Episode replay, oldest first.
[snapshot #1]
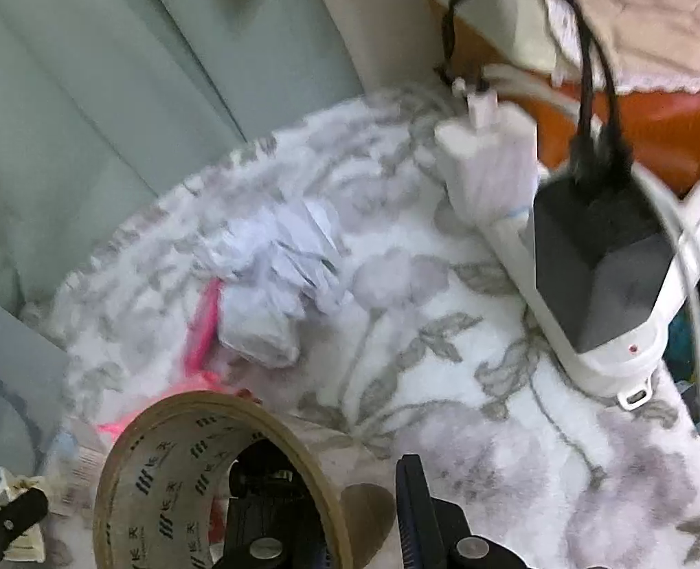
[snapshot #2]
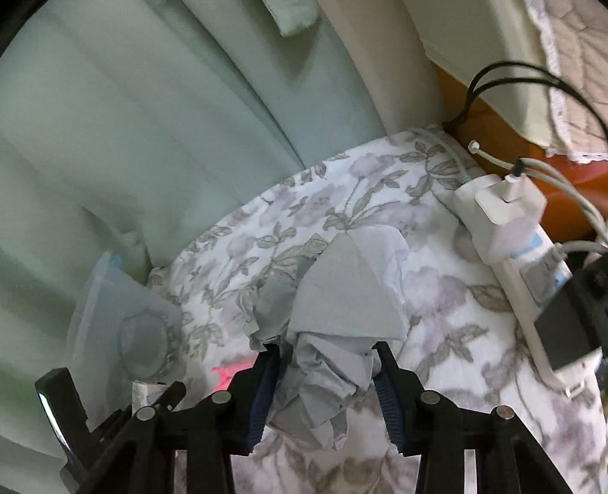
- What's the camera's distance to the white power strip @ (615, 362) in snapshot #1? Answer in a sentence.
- The white power strip @ (615, 362) in snapshot #1 has a depth from the camera of 148mm.
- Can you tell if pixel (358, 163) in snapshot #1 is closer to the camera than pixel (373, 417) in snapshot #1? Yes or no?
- No
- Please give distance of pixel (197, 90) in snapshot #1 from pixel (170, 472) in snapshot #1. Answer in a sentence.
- Measured point to point, pixel (197, 90) in snapshot #1 and pixel (170, 472) in snapshot #1 are 334mm apart.
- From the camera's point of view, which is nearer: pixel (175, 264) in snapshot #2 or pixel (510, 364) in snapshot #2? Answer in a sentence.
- Checking pixel (175, 264) in snapshot #2 against pixel (510, 364) in snapshot #2, the one with less depth is pixel (510, 364) in snapshot #2.
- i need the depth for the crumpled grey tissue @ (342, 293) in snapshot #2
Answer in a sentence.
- From the look of it, the crumpled grey tissue @ (342, 293) in snapshot #2 is 114mm from the camera.
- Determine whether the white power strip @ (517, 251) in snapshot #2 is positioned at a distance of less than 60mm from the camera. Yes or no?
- No
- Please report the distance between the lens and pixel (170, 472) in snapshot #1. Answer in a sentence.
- Looking through the camera, pixel (170, 472) in snapshot #1 is about 122mm away.
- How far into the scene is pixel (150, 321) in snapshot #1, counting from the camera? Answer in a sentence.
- Pixel (150, 321) in snapshot #1 has a depth from the camera of 331mm.
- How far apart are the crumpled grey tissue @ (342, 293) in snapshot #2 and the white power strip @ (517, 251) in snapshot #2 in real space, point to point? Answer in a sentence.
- In the real scene, the crumpled grey tissue @ (342, 293) in snapshot #2 and the white power strip @ (517, 251) in snapshot #2 are separated by 127mm, point to point.
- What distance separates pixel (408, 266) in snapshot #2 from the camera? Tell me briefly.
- The depth of pixel (408, 266) in snapshot #2 is 206mm.
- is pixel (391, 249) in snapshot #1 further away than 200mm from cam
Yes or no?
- Yes
